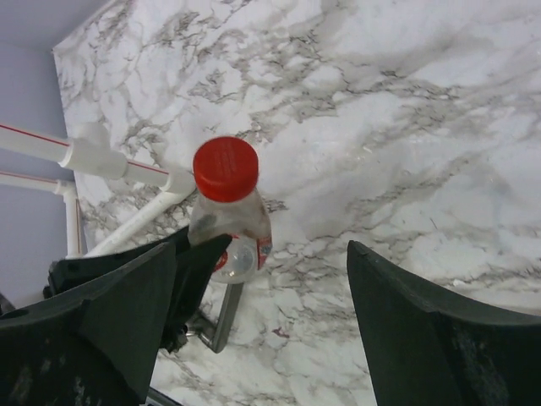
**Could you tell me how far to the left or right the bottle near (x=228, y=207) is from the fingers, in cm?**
2.2 centimeters to the left, approximately.

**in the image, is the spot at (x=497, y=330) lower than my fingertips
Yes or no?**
Yes.

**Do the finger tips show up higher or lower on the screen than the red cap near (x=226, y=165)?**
In the photo, the finger tips appear lower than the red cap near (x=226, y=165).

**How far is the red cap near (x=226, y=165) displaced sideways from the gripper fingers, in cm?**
2.1 centimeters to the left, roughly.

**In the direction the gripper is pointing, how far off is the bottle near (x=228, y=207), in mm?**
That'd be 56 millimeters.

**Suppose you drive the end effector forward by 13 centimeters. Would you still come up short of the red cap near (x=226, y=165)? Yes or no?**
No

